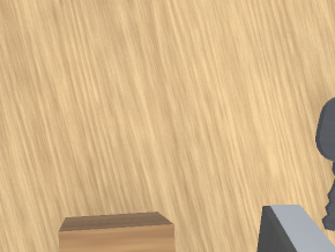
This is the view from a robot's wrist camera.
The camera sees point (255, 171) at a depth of 6 inches.
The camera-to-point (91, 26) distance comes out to 6 inches.
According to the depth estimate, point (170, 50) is 6 inches from the camera.
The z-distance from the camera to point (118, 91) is 6 inches.
